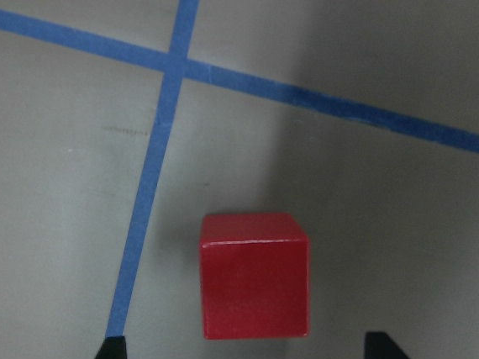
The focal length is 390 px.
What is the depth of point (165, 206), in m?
0.218
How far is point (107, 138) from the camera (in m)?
0.209
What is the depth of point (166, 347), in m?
0.239
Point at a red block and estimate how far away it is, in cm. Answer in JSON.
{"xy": [254, 254], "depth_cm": 16.7}
